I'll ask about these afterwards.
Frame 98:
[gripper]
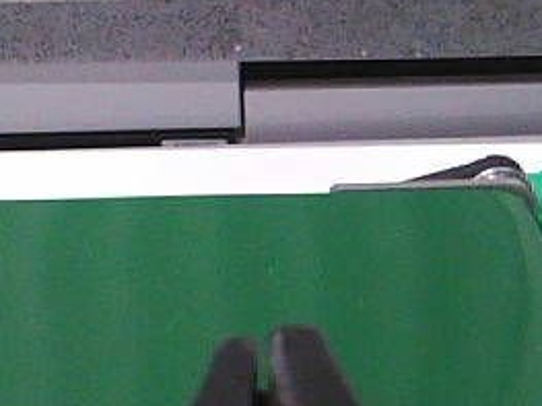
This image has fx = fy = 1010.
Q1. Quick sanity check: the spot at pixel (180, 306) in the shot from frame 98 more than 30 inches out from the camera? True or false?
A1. False

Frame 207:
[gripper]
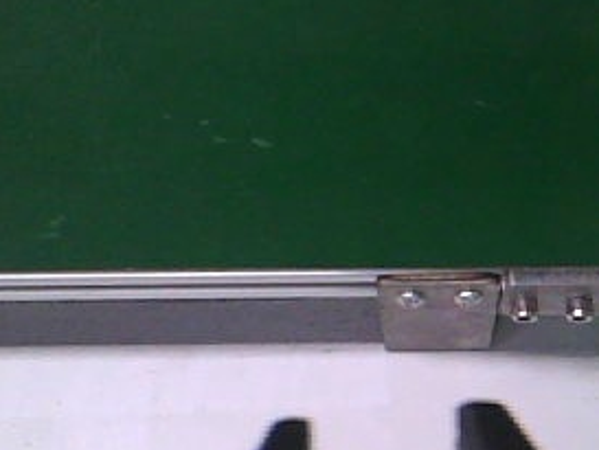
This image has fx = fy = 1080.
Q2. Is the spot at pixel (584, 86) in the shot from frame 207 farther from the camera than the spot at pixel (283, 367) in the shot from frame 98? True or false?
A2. True

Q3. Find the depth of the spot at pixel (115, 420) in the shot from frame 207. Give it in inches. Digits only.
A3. 13.7

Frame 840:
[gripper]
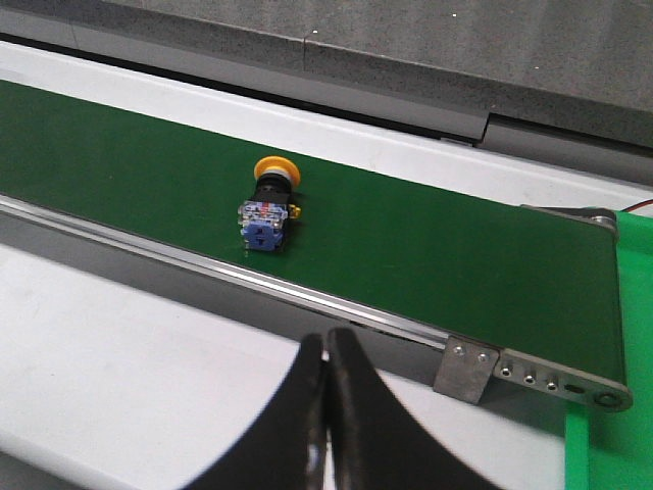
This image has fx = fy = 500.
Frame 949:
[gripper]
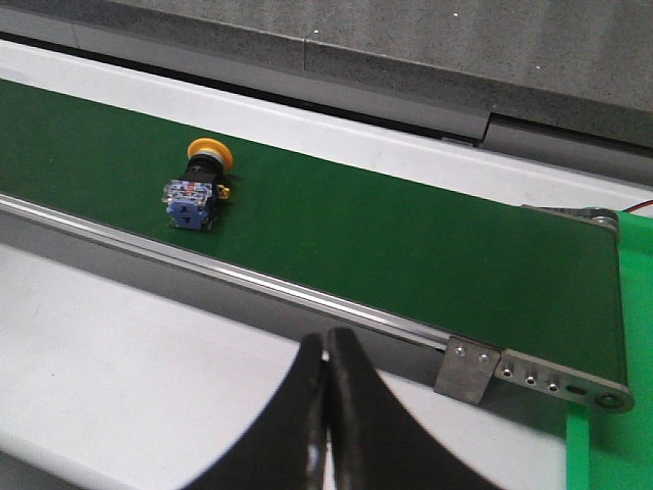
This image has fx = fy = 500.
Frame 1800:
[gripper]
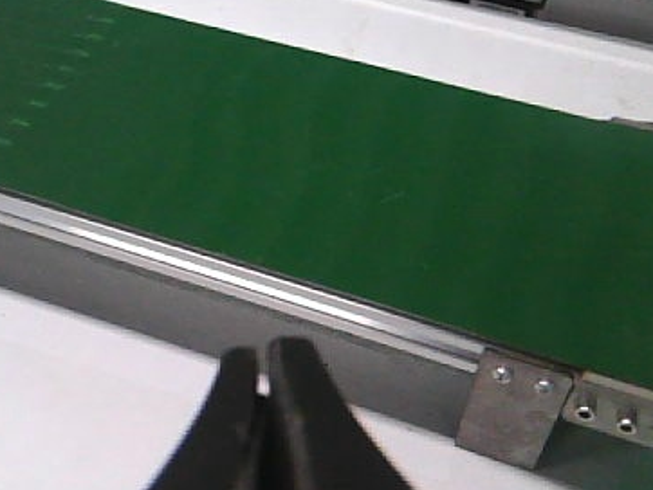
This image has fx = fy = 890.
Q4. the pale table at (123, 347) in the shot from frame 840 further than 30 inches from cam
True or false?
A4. False

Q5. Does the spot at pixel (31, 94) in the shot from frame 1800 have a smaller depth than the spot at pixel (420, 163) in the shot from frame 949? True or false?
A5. True

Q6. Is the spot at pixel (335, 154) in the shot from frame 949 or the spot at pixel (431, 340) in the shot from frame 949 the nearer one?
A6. spot at pixel (431, 340) in the shot from frame 949

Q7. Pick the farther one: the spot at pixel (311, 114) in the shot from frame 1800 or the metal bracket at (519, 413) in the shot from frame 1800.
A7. spot at pixel (311, 114) in the shot from frame 1800

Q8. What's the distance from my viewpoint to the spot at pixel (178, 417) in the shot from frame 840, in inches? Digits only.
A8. 14.0

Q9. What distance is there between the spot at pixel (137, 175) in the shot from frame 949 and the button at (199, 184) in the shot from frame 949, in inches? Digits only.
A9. 3.2

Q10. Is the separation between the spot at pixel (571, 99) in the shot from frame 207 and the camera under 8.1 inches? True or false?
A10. False

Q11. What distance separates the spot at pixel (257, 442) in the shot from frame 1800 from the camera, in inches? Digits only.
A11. 3.5

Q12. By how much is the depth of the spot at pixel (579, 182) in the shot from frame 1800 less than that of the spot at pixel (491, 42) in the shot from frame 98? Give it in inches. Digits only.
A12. 5.4

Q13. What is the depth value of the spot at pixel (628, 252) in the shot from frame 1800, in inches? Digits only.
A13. 14.9

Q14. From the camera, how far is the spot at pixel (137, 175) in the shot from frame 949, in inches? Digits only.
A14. 17.0

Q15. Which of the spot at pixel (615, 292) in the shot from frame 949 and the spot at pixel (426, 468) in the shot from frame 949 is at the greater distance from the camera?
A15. spot at pixel (615, 292) in the shot from frame 949

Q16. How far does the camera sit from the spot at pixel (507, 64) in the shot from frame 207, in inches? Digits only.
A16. 11.9

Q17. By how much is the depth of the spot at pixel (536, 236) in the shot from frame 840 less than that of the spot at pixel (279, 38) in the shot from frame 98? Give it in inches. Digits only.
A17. 5.4

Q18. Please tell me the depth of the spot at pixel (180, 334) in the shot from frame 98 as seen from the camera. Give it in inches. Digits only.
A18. 12.5

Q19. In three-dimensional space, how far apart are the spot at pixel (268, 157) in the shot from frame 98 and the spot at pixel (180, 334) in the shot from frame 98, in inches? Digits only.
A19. 10.3

